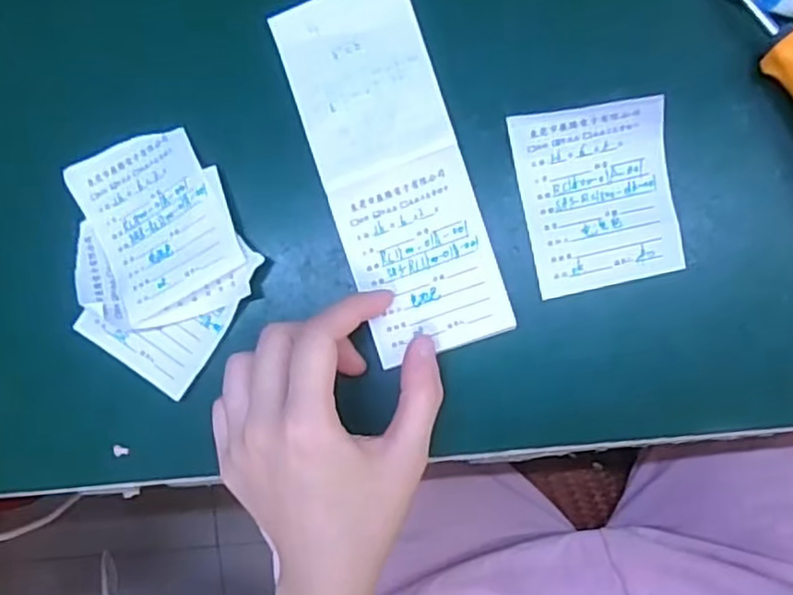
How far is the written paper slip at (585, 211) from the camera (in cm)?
31.6
